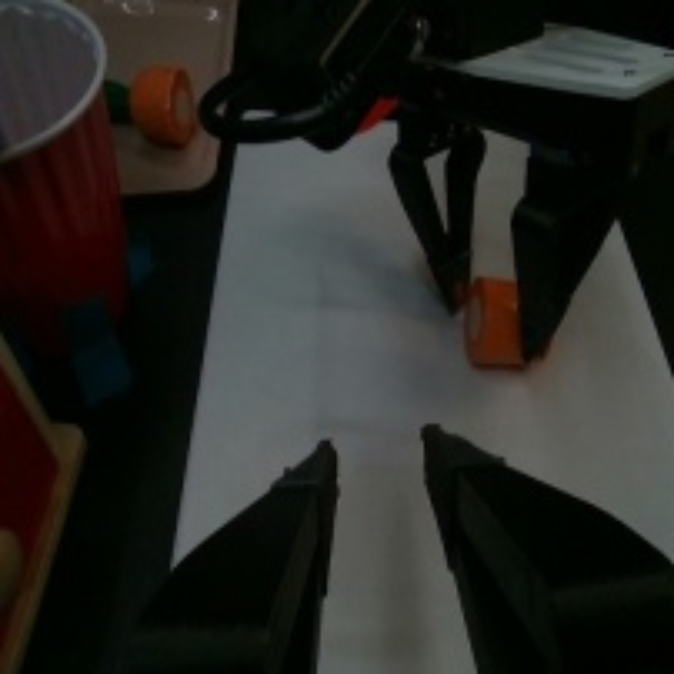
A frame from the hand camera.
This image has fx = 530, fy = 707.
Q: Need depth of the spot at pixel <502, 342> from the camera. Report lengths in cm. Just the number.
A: 24.3
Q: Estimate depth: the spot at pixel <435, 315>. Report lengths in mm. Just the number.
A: 272
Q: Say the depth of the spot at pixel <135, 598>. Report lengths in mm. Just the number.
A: 207
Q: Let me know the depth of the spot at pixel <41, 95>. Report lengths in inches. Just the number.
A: 9.6
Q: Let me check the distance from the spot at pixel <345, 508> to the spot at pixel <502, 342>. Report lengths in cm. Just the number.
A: 9.4
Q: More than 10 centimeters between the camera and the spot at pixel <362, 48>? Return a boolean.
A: true
